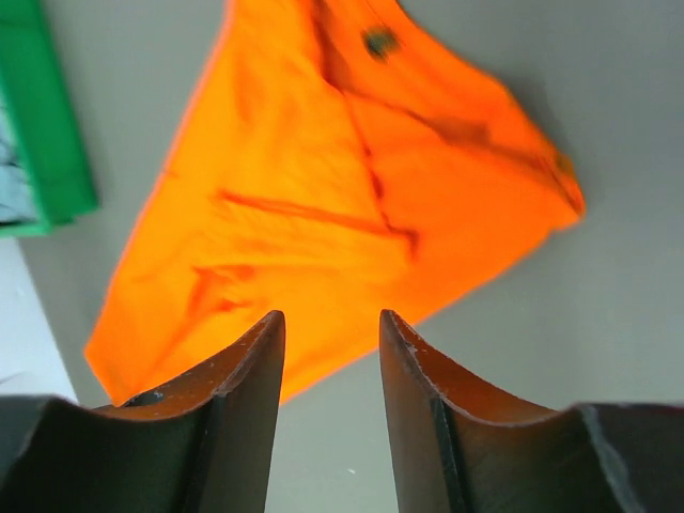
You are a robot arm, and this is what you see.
Input: the orange cloth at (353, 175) less than 230mm from the end effector fingertips
Output: Yes
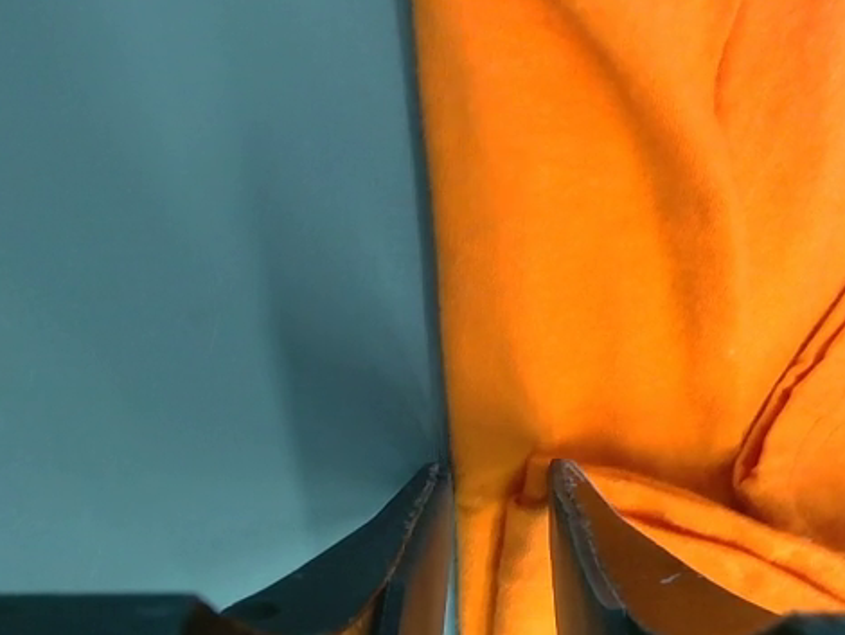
Input: the orange cloth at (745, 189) less than 100mm from the end effector fingertips
Output: Yes
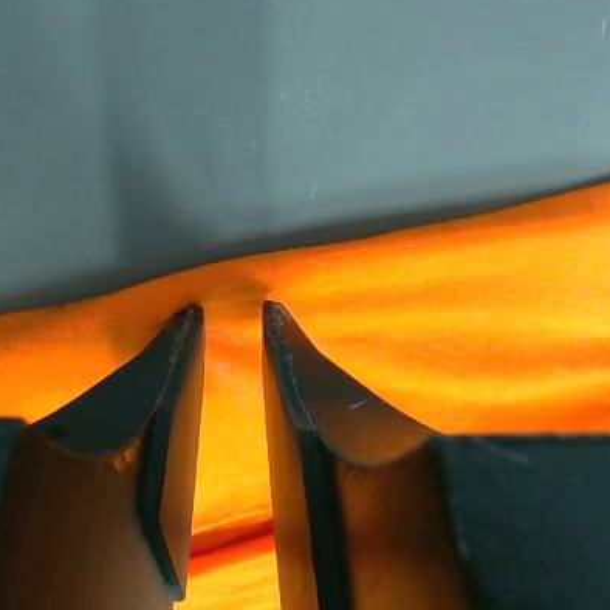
Input: the orange cloth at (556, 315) less than 64mm from the end effector fingertips
Output: No
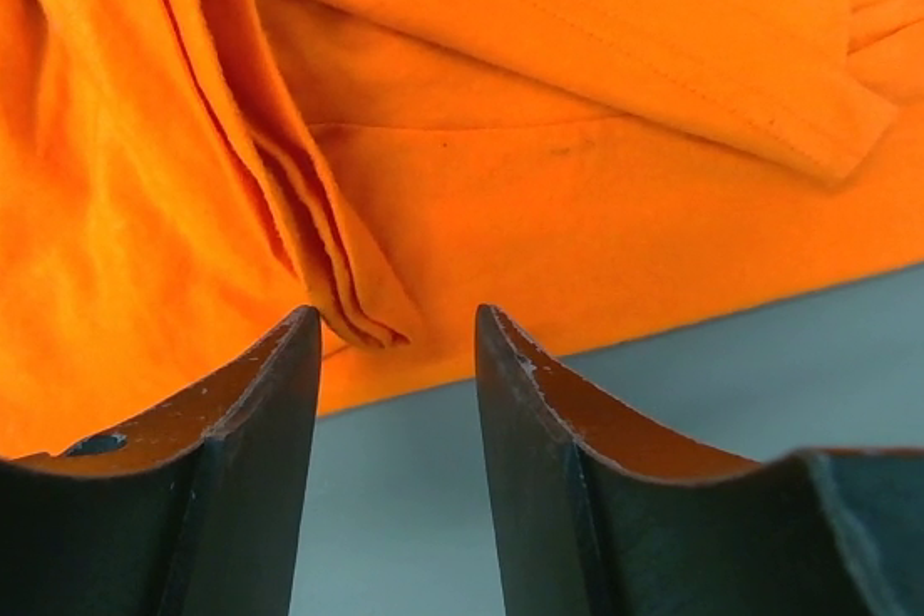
Input: the orange cloth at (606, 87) less than 100mm from the end effector fingertips
Output: Yes
